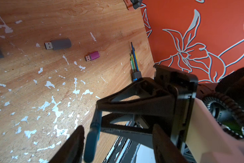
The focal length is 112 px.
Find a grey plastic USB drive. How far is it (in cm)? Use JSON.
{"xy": [60, 44], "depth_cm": 23.0}
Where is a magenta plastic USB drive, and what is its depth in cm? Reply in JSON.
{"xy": [93, 56], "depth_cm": 29.4}
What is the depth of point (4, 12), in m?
0.17
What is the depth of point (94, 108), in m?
0.29
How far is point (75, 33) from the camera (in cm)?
26.7
